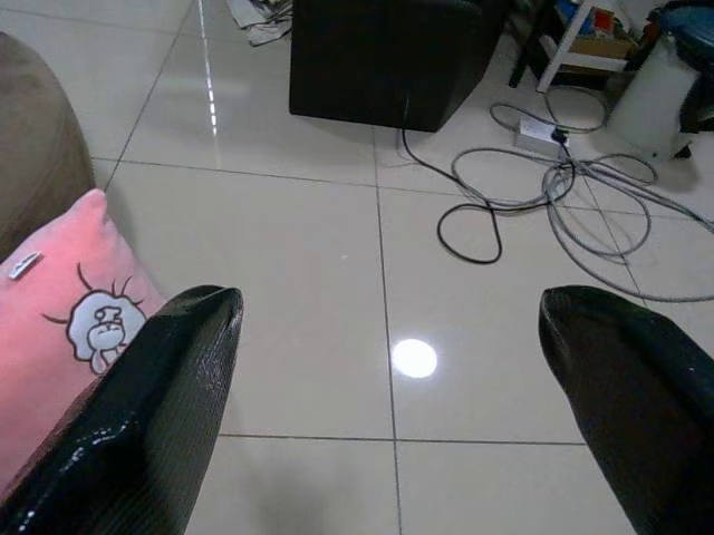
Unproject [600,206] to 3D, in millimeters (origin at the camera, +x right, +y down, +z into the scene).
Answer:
(565, -130, 1045)

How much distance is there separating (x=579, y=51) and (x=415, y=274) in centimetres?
87.2

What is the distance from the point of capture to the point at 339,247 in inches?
34.24

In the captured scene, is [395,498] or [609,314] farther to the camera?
[395,498]

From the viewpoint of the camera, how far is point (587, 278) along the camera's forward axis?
35.83 inches

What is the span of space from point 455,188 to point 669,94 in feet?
1.853

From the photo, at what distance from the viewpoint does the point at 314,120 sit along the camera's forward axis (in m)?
1.085

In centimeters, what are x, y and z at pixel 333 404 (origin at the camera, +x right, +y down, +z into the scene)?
(-3.4, 21.5, 69.5)

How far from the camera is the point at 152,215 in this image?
85.2cm

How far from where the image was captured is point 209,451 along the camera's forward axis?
0.274 ft

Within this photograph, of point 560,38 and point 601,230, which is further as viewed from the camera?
point 560,38

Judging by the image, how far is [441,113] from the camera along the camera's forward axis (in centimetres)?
108.0

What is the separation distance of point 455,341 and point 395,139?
0.526 meters

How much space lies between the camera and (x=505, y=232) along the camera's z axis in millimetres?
953

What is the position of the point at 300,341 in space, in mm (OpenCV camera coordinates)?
(-90, 129, 750)

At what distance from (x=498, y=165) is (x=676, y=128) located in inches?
17.76

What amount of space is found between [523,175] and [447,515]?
2.501ft

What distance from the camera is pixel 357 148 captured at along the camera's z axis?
1044 mm

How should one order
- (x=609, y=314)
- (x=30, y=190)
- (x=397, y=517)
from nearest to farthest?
(x=609, y=314), (x=30, y=190), (x=397, y=517)

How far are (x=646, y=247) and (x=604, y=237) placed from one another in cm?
9.4

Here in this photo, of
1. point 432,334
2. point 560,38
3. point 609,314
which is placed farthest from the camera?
point 560,38

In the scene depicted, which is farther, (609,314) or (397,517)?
(397,517)

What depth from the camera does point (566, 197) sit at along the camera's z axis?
1045mm
